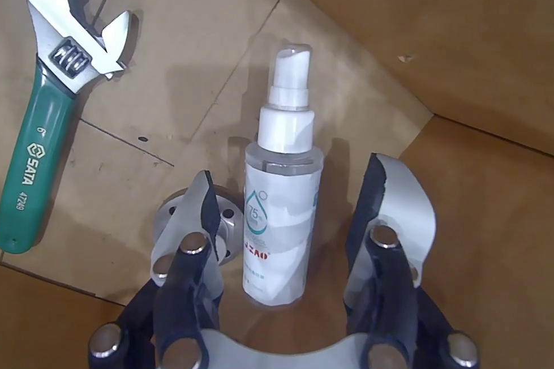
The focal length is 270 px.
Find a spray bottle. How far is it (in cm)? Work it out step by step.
Pixel: (284, 164)
Edge pixels: (245, 173), (319, 176)
Span in pixels = √((319 − 245)² + (176 − 173)²) = 74 px
True span ≈ 3.1 cm
Distance = focal length × true span / span in pixels = 270 × 3.1 / 74 = 11.3 cm
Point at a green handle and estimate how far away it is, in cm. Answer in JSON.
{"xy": [33, 166], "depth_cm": 13.1}
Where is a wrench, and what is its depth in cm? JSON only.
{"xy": [73, 54], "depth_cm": 11.5}
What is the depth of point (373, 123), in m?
0.16
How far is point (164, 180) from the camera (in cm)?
15.6
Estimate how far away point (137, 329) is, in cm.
7.1
